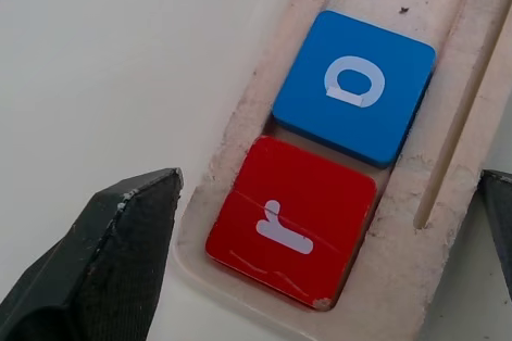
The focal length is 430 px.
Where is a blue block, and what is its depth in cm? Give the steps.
Pixel: (354, 85)
Edge pixels: (295, 61), (416, 111)
Apparent size = √((416 - 295)² + (111 - 61)²) = 131 px
Actual size ≈ 3.0 cm
Depth = focal length · actual size / apparent size = 430 · 3.0 / 131 = 9.8 cm
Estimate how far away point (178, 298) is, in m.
0.10
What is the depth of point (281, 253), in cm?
9.2
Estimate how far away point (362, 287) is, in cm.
9.1
